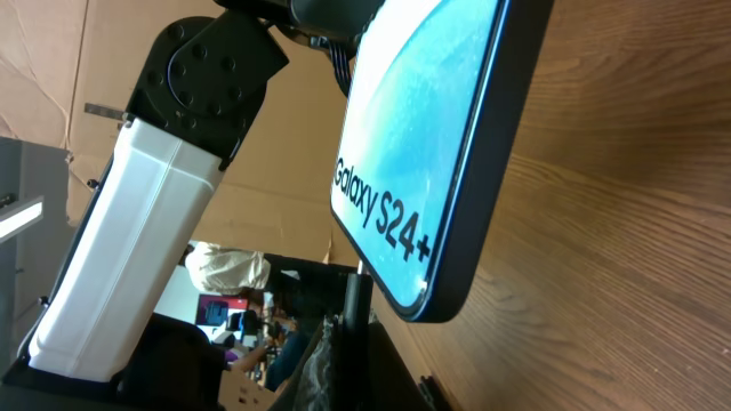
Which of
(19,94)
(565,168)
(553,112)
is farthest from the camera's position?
(19,94)

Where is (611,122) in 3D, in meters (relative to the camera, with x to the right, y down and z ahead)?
(0.253, -0.082, 0.372)

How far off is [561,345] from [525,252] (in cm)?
11.2

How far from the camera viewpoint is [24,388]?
22.3cm

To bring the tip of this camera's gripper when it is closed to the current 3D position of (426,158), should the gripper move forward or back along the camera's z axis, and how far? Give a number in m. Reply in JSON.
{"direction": "back", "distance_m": 0.022}

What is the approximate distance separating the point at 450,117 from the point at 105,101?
35.47 inches

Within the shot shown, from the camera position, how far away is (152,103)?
0.183m

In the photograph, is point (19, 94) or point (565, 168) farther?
point (19, 94)

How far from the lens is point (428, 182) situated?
0.231 ft

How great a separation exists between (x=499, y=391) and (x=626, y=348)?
177mm

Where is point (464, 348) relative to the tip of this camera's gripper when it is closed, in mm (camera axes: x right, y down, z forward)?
(147, 172, 433)

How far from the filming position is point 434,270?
0.212 ft

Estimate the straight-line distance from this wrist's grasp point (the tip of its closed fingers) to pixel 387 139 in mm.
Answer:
52

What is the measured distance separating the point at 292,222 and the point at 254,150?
197mm

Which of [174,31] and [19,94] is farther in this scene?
[19,94]

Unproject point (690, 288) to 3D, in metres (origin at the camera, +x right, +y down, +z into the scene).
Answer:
(0.250, 0.064, 0.280)

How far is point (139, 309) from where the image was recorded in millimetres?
234

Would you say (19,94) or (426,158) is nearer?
(426,158)

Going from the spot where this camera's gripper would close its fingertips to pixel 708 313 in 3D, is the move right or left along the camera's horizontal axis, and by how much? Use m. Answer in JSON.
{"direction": "right", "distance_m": 0.252}

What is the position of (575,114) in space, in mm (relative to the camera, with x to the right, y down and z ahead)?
(242, -102, 418)

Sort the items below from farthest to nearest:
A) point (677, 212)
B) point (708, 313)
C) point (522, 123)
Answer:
point (522, 123) > point (677, 212) > point (708, 313)

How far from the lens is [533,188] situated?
0.456m

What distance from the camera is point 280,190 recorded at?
2.934 ft

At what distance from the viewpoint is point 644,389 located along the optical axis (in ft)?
0.972

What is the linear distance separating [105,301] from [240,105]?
0.144 metres

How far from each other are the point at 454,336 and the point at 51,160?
3.991 m

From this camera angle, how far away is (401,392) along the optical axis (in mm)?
60
